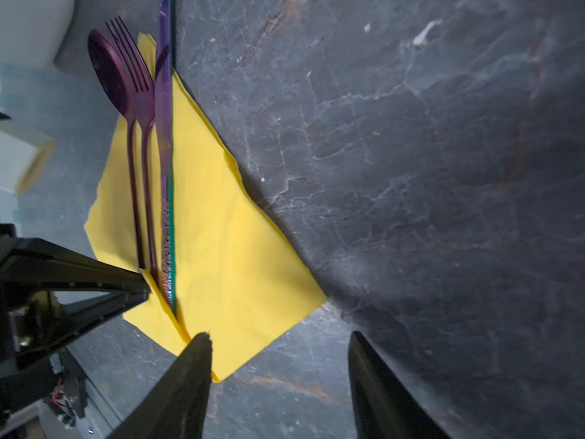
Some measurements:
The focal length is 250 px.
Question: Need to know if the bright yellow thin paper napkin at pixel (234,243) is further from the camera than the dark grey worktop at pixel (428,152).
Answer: yep

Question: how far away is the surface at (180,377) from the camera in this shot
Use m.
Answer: Roughly 0.071 meters from the viewpoint.

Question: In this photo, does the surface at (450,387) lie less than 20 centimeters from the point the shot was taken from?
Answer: yep

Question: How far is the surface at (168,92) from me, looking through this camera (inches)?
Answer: Roughly 5.9 inches.

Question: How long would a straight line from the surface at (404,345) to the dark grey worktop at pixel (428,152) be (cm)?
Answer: They're about 6.8 centimeters apart.

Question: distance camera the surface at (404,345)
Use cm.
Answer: Looks like 9.8 centimeters.

